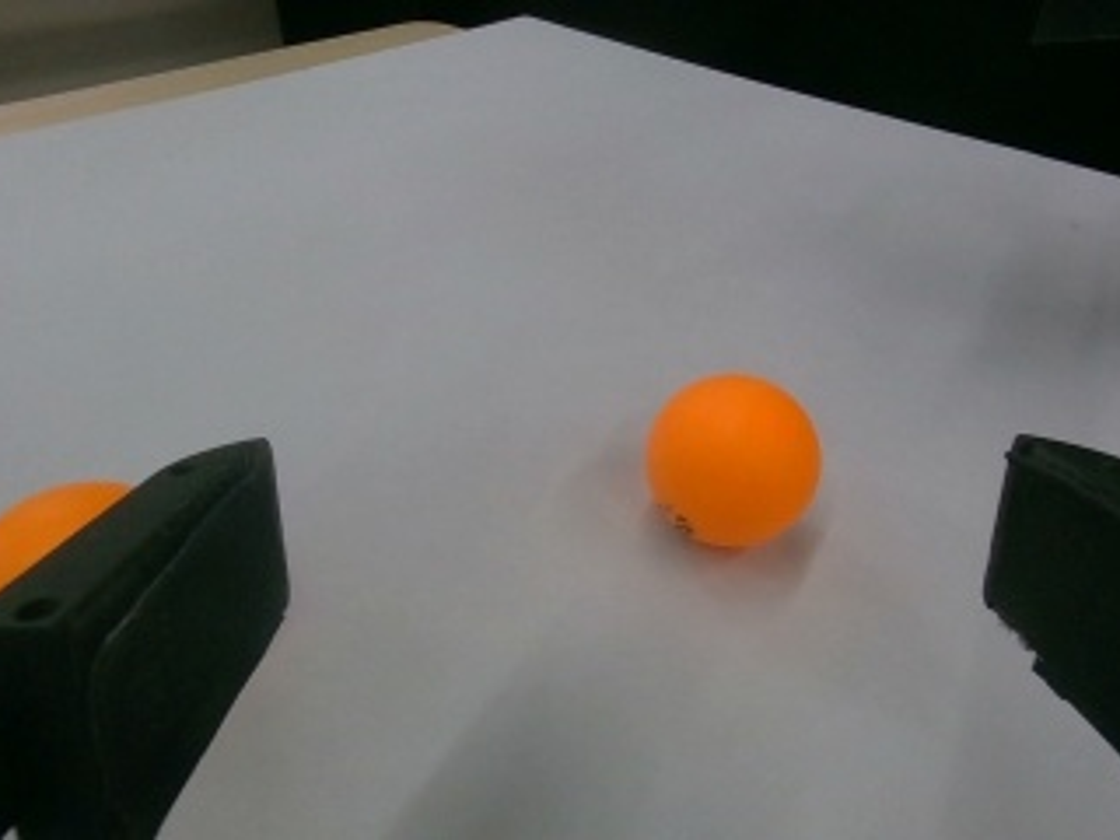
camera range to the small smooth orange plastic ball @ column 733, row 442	16 centimeters
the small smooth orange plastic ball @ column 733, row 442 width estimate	4 centimeters
